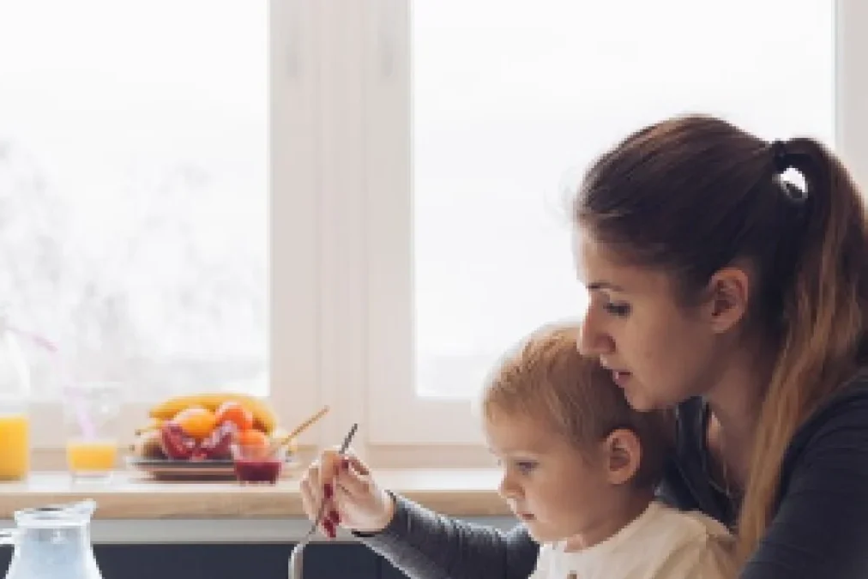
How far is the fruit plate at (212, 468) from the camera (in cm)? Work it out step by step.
Edges: (131, 466), (291, 468)
True size: about 24.4 cm
Apparent size = sqrt((291 - 131)^2 + (468 - 466)^2) = 160 px
Focal length: about 1560 px
Depth = focal length * true size / apparent size = 1560 * 24.4 / 160 = 237.9 cm
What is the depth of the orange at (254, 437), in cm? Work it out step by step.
Edges: (237, 437), (268, 437)
True size: about 4.7 cm
Apparent size = 268 - 237 = 31 px
Depth = focal length * true size / apparent size = 1560 * 4.7 / 31 = 236.5 cm
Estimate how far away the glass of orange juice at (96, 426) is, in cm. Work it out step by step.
Edges: (93, 383), (93, 481)
True size: about 15.6 cm
Apparent size = 481 - 383 = 98 px
Depth = focal length * true size / apparent size = 1560 * 15.6 / 98 = 248.3 cm
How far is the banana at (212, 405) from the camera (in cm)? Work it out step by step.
Edges: (149, 409), (276, 422)
True size: about 20.4 cm
Apparent size = sqrt((276 - 149)^2 + (422 - 409)^2) = 128 px
Depth = focal length * true size / apparent size = 1560 * 20.4 / 128 = 248.6 cm
